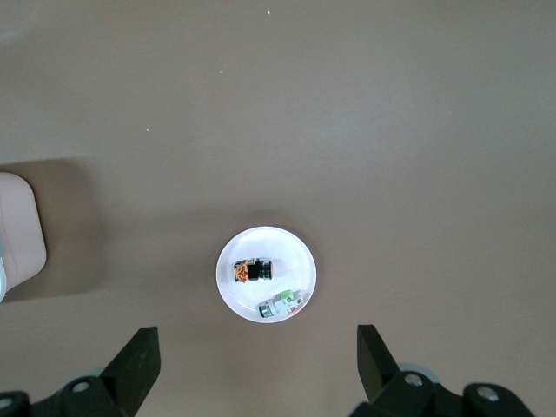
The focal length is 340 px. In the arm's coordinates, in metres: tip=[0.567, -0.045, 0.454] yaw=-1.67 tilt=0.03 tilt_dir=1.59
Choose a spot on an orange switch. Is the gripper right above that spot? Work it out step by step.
Orange switch: pixel (253, 271)
Where the gripper would land: (280, 212)
Offset right in the picture ≈ -0.050 m
Offset up in the picture ≈ -0.102 m
Picture right, in the arm's axes = (cos(yaw), sin(yaw)) = (cos(-1.67), sin(-1.67)) = (-0.099, -0.995)
Picture up, in the arm's axes = (-sin(yaw), cos(yaw)) = (0.995, -0.099)
Move = offset right × picture right + offset up × picture up = -0.050 × (-0.099, -0.995) + (-0.102) × (0.995, -0.099) = (-0.097, 0.060) m
Goal = tip + move = (0.567, -0.045) + (-0.097, 0.060) = (0.470, 0.015) m
Length of the move = √((-0.097)² + 0.060²) = 0.114 m
Lined up (within 0.02 m)? 0.114 ≥ 0.02, so no
